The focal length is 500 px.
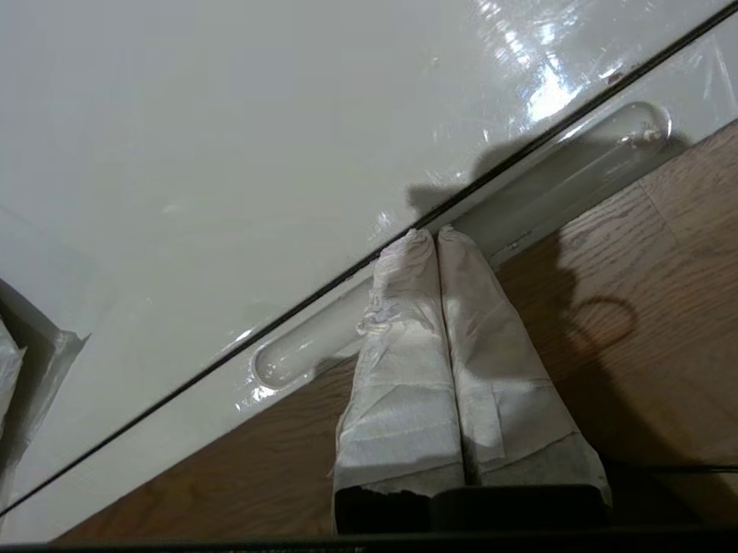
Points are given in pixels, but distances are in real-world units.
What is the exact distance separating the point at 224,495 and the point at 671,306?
31.89 inches

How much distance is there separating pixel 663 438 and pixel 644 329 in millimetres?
159

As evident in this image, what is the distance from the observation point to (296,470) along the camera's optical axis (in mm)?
852

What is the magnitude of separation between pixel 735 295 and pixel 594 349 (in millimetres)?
179

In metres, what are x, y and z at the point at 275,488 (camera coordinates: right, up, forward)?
(-0.163, -0.374, 0.877)

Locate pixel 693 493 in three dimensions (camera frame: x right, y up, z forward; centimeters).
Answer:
(44.6, -29.8, 65.0)

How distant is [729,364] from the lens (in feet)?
1.98

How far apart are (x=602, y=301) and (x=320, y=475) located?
52.8cm

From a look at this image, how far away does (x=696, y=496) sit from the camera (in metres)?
0.65

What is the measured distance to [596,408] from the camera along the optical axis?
2.200 ft

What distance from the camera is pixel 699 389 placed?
62.1 cm

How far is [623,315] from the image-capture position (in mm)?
634

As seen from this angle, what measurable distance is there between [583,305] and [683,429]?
8.45 inches

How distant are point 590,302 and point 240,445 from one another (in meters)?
0.63

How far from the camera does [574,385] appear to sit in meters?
0.68

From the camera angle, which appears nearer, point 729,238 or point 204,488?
point 729,238

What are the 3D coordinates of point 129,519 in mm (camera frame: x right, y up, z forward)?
(-484, -494, 1022)

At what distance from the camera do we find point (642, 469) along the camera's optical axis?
2.194 feet

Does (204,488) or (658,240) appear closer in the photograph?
(658,240)

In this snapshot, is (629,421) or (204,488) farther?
(204,488)

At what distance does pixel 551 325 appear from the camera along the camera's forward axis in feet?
2.19
